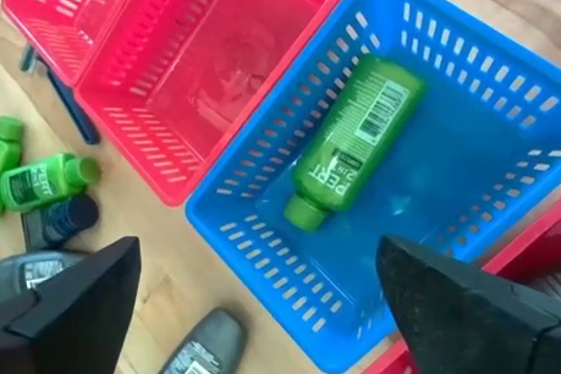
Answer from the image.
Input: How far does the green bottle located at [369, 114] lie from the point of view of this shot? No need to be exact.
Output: 20 centimeters from the camera.
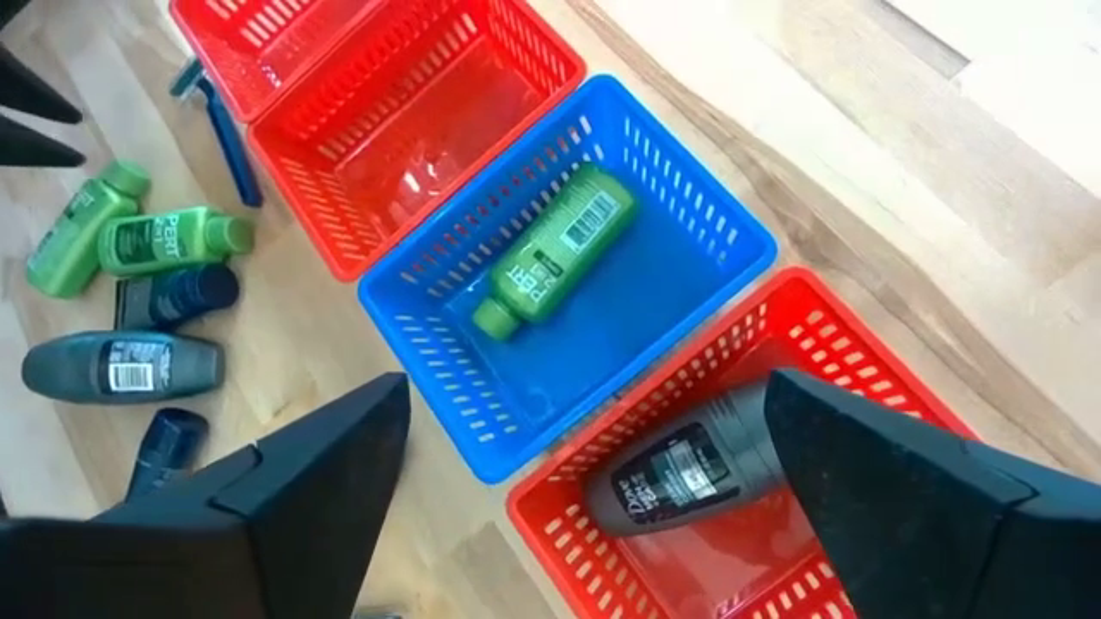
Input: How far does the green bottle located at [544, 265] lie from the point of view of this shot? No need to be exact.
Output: 27 centimeters from the camera.
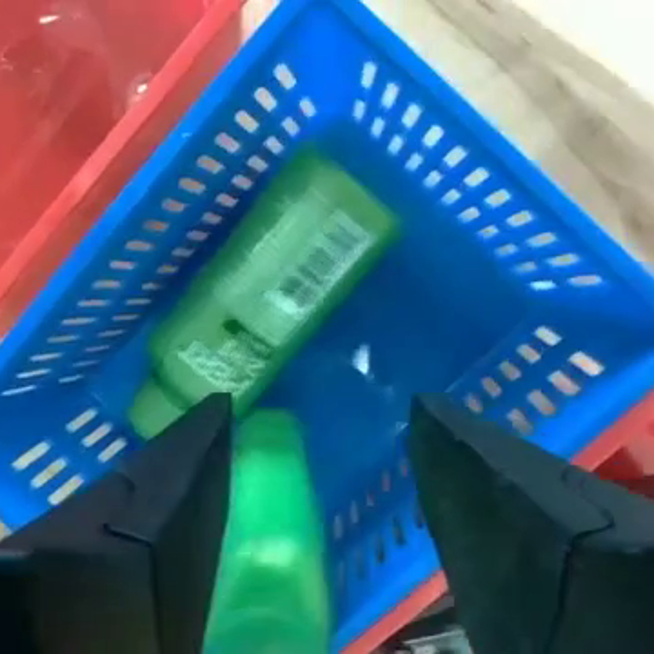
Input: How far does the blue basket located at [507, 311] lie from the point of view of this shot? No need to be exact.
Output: 18 centimeters from the camera.
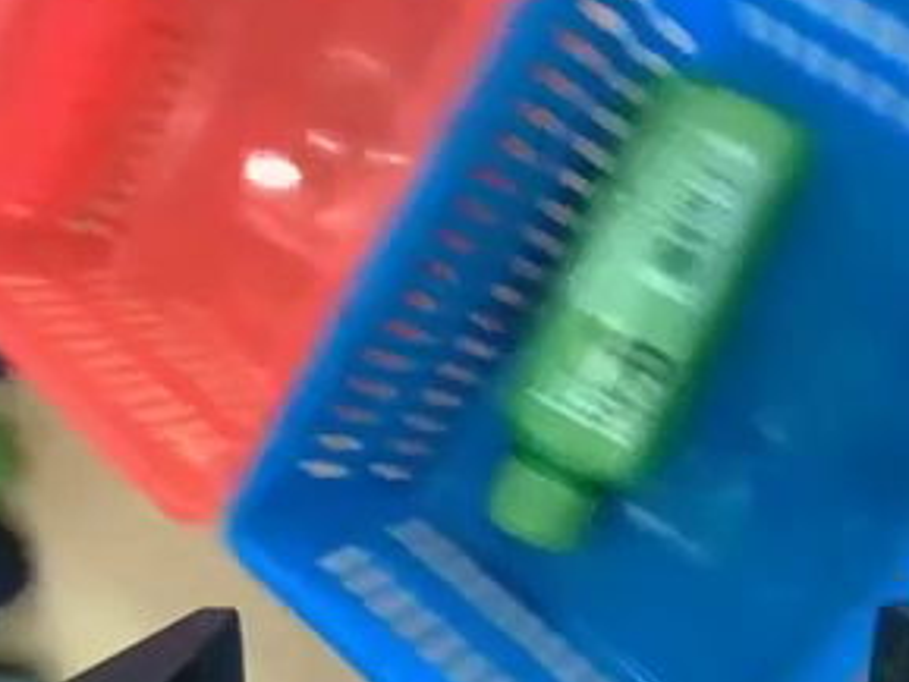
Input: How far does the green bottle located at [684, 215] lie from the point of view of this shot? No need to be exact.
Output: 19 centimeters from the camera.
